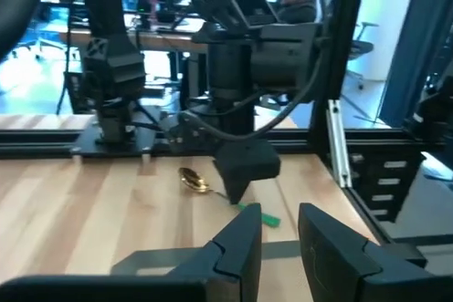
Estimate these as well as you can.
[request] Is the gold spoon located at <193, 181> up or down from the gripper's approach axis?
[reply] down
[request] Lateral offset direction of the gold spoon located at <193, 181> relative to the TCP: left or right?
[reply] left
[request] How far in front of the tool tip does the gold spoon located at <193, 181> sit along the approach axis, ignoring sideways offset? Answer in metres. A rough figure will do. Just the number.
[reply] 0.33
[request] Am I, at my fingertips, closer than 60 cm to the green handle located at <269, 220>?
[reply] yes
